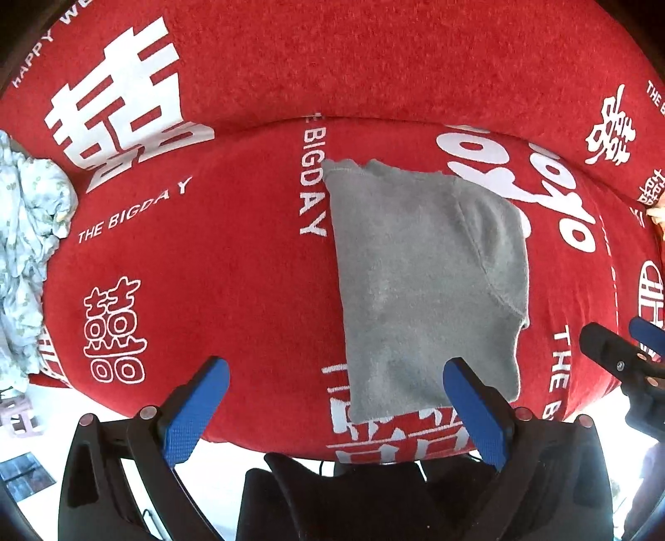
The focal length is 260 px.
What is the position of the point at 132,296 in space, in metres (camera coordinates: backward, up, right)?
(-0.305, -0.019, -0.310)

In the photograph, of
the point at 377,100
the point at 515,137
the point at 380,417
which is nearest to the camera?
the point at 380,417

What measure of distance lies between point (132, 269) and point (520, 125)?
2.162 ft

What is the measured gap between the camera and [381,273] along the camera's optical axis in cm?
24.0

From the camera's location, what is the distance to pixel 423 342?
23.2cm

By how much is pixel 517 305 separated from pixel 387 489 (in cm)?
28.6

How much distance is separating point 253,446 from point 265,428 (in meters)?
0.052

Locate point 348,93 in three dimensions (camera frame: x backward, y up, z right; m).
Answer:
(-0.275, 0.253, 0.018)

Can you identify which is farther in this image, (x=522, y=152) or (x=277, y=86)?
(x=522, y=152)

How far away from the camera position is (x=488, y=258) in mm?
246

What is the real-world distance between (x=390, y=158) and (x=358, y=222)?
14.8 centimetres

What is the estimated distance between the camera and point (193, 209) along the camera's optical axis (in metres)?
0.325

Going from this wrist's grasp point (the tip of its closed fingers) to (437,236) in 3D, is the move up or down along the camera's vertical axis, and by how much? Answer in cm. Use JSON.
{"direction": "up", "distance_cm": 8.4}

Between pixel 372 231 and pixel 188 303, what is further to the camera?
pixel 188 303

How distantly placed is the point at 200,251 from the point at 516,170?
511 mm

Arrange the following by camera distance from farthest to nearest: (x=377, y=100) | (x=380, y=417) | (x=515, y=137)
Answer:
(x=515, y=137)
(x=377, y=100)
(x=380, y=417)

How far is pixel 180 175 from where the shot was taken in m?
0.333

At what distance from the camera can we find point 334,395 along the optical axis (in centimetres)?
28.0

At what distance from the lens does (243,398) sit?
0.293 meters

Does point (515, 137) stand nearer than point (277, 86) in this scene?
No

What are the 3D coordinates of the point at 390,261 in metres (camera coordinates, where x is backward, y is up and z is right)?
(-0.243, 0.021, 0.054)

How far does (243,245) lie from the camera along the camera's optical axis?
1.039 ft

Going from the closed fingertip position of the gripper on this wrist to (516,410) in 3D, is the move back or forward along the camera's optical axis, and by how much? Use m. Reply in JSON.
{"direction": "back", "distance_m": 0.067}

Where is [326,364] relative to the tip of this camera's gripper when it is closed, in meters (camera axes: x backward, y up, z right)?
(-0.153, -0.057, -0.009)

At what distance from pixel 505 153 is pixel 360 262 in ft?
1.138

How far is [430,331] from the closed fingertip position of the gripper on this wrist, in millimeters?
141

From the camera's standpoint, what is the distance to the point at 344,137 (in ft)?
1.117
